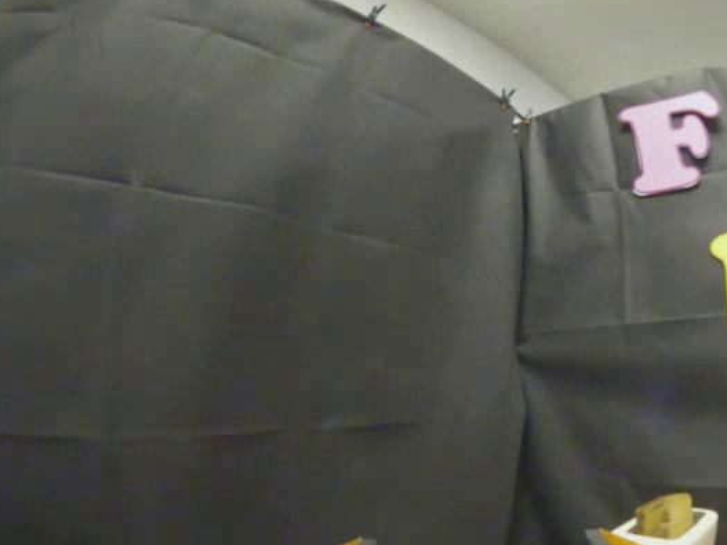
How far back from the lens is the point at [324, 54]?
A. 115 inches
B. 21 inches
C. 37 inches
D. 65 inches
C.
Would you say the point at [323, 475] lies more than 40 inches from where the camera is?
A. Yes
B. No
B.
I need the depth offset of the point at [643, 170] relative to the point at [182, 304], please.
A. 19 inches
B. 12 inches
B.
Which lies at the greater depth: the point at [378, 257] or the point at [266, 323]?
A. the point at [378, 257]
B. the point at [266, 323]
A.
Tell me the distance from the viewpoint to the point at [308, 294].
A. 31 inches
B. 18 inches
A.
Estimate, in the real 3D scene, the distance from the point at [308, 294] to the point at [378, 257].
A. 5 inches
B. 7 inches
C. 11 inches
B.
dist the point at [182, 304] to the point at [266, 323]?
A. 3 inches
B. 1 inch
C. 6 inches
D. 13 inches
C.
